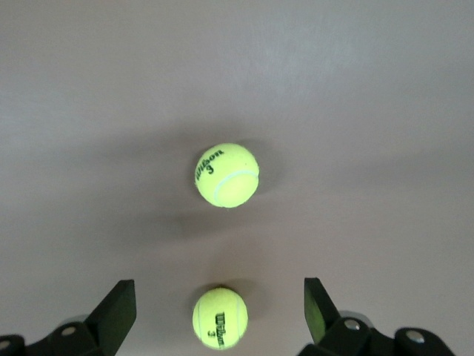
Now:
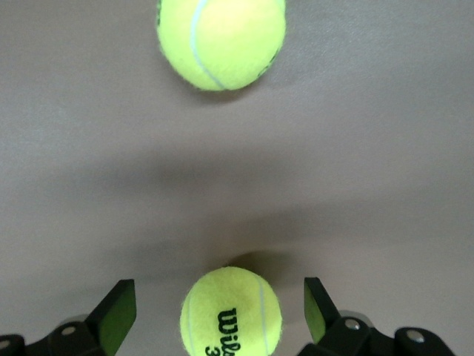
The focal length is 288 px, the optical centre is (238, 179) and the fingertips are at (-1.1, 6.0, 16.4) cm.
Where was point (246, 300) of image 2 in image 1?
[230, 308]
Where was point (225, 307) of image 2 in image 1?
[219, 312]
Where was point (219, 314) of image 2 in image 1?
[215, 315]
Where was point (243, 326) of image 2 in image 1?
[227, 322]
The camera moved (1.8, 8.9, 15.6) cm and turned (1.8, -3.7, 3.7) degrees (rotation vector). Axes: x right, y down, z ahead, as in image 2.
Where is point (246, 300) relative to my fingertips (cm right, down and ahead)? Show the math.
In image 1: (230, 308)
Lens distortion: small, but the shift is too small to rely on once the turn is undone
Estimated depth ≈ 18.2 cm
Right of the camera = (x − centre x) × depth / focal length = (246 − 238) × 18.2 / 288 = 0.5 cm
Down from the camera = (y − centre y) × depth / focal length = (300 − 179) × 18.2 / 288 = 7.6 cm
Offset = (right, down, depth) − fingertips = (0.5, 7.6, 18.2) − (-1.1, 6.0, 16.4) = (1.6, 1.6, 1.8) cm
Between the fingers? no
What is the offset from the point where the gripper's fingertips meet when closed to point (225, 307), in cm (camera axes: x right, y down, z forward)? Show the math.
In image 1: (219, 312)
Lens distortion: small
Without the rotation = (219, 312) rotated by (-1.8, 3.7, -3.7) degrees = (246, 323)
Disparity in x = 246 − 225 = 21 px
Pixels from centre = 246 − 238 = 8 px
Depth = (focal length × move right − pixels from centre × move ahead) / disparity = (288 × 1.8 − 8 × 15.6) / 21 = (518.4 − 124.8) / 21 = 393.6 / 21 = 18.7 cm
Right of the camera = (x − centre x) × depth / focal length = (225 − 238) × 18.7 / 288 = -0.8 cm
Down from the camera = (y − centre y) × depth / focal length = (307 − 179) × 18.7 / 288 = 8.3 cm
Offset = (right, down, depth) − fingertips = (-0.8, 8.3, 18.7) − (-1.1, 6.0, 16.4) = (0.3, 2.3, 2.3) cm
Between the fingers? no
